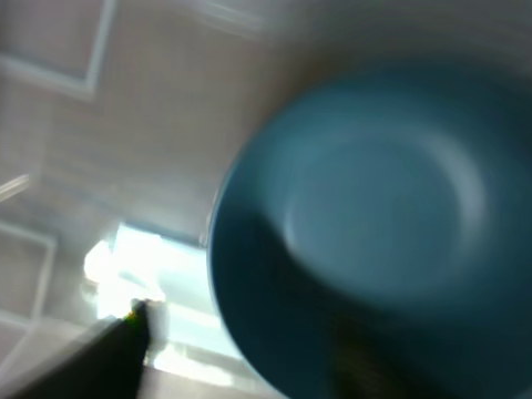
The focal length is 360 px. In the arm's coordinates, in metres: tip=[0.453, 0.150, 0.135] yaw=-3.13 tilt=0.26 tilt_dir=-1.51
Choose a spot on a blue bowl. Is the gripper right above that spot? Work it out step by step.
Blue bowl: pixel (412, 181)
Going straight down, the gripper lands at: (241, 234)
Offset right in the picture ≈ 0.097 m
Offset up in the picture ≈ 0.025 m
Picture right, in the arm's axes = (cos(yaw), sin(yaw)) = (cos(-3.13), sin(-3.13)) = (-1.000, -0.012)
Picture up, in the arm's axes = (-sin(yaw), cos(yaw)) = (0.012, -1.000)
Move = offset right × picture right + offset up × picture up = 0.097 × (-1.000, -0.012) + 0.025 × (0.012, -1.000) = (-0.097, -0.026) m
New position = tip + move = (0.453, 0.150) + (-0.097, -0.026) = (0.356, 0.124) m
Length of the move = √((-0.097)² + (-0.026)²) = 0.100 m
Lined up (within 0.02 m)? 0.100 ≥ 0.02, so no
